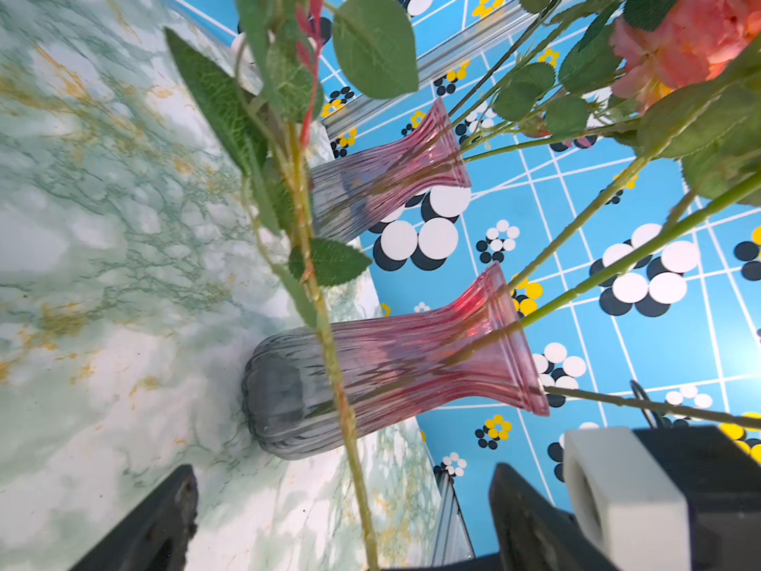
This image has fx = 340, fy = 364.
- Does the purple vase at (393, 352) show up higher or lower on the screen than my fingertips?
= higher
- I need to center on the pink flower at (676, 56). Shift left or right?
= right
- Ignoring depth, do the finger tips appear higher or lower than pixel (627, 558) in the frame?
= higher
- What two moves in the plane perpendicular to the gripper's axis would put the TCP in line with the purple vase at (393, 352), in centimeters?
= 4.2 right; 6.4 down
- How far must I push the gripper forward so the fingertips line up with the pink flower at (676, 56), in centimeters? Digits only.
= 18.4
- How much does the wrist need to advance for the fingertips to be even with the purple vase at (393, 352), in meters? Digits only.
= 0.141
